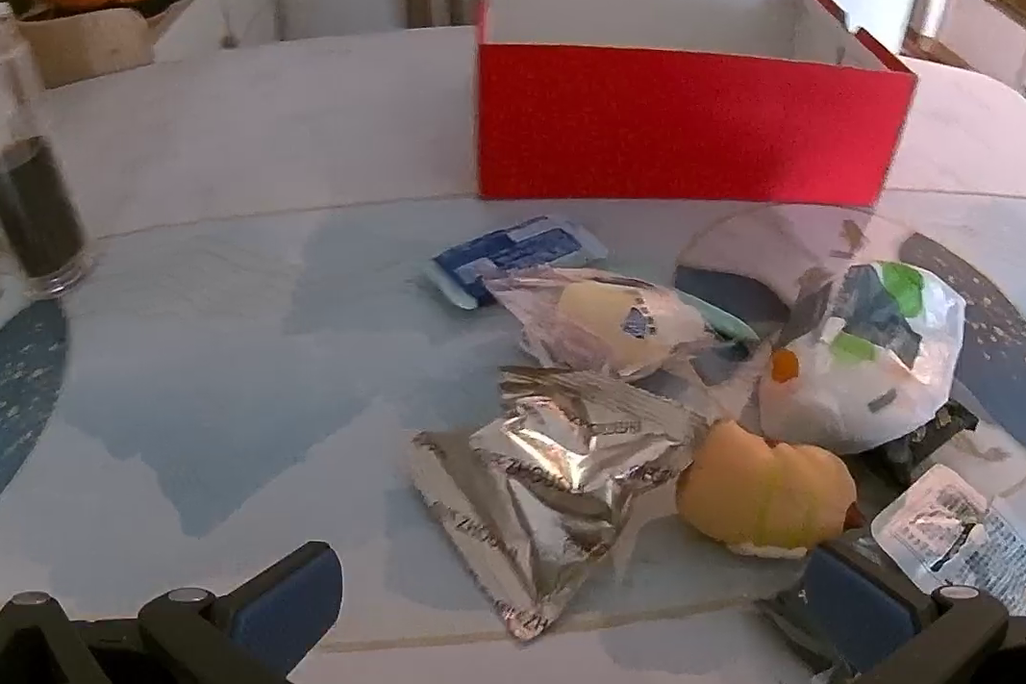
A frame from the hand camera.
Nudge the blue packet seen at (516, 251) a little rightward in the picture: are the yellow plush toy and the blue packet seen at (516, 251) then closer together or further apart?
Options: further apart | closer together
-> closer together
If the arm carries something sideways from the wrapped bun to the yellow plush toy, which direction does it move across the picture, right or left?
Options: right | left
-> right
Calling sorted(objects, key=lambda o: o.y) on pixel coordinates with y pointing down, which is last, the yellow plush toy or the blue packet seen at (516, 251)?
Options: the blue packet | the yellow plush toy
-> the yellow plush toy
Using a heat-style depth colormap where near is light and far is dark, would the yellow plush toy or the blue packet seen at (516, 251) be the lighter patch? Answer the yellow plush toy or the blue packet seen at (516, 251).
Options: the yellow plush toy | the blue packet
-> the yellow plush toy
